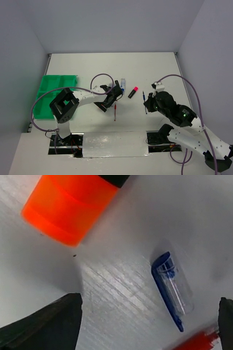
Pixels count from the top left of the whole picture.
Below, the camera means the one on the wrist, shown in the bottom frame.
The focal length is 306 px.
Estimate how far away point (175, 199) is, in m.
0.137
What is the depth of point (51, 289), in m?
0.151
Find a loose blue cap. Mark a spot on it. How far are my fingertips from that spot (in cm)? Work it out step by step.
Where the fingertips would meet: at (147, 303), depth ≈ 14.9 cm
Loose blue cap: at (172, 288), depth ≈ 15.9 cm
Ahead = object depth - fingertip depth = 15.9 - 14.9 = 1.0 cm
Right of the fingertips ≈ 1.2 cm
Down from the fingertips ≈ -0.7 cm
Straight-line distance = √(ahead² + right² + down²) = √(1.0² + 1.2² + (-0.7)²) = 1.7 cm
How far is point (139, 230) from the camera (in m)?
0.142
